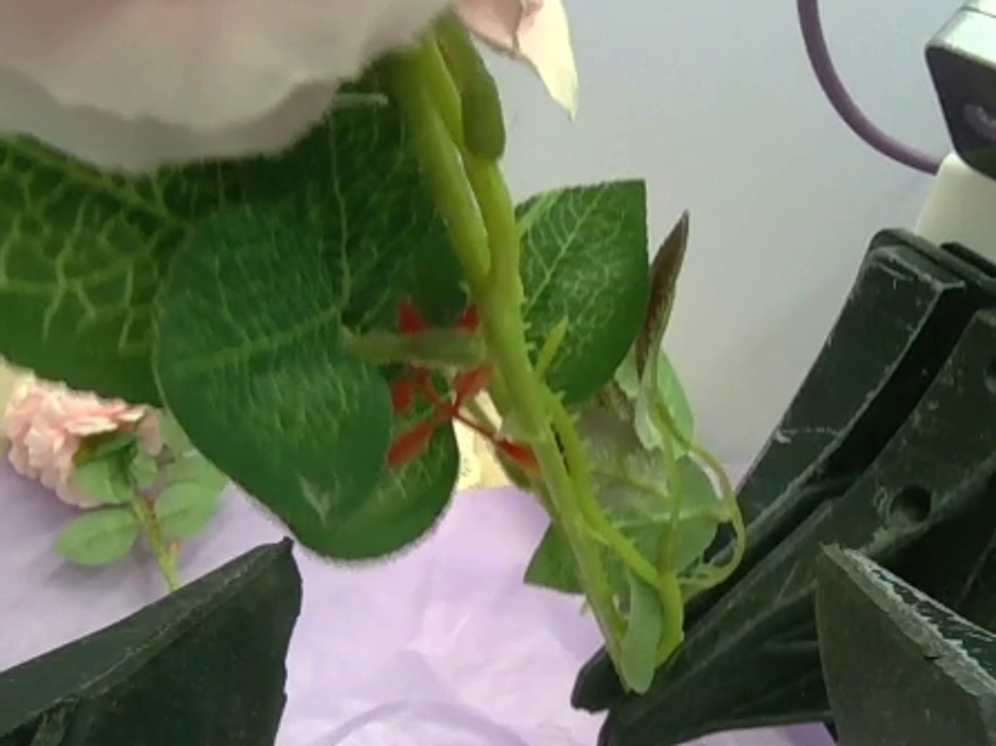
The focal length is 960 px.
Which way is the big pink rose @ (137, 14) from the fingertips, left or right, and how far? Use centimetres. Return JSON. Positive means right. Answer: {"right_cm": -2.8}
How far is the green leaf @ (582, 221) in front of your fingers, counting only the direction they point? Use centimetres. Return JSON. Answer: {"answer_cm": 4.0}
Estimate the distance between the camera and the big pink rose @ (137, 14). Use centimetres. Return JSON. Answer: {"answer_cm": 7.2}
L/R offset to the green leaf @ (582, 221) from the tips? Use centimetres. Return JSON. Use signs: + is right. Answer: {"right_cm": 0.4}
